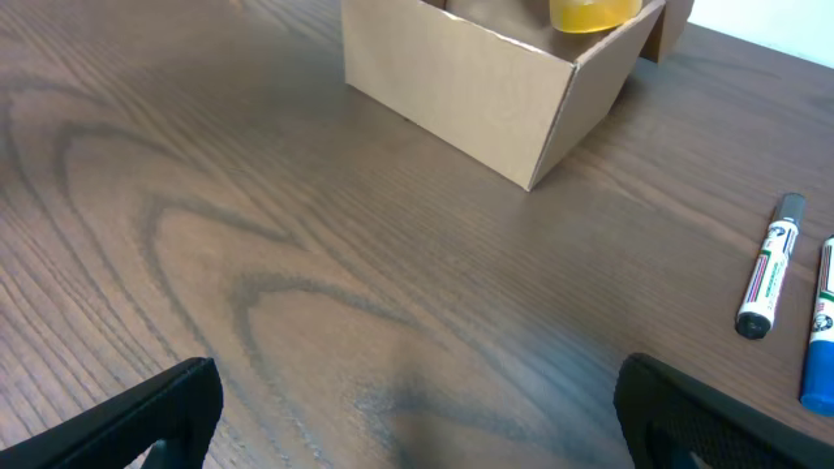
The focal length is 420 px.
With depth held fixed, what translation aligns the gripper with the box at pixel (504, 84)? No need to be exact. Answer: right 6 cm / up 5 cm
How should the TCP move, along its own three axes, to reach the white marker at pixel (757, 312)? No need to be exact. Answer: right 19 cm / down 7 cm / forward 12 cm
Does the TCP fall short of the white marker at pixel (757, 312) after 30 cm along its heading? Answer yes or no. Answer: no
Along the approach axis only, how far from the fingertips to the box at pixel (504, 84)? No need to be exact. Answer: 21 cm
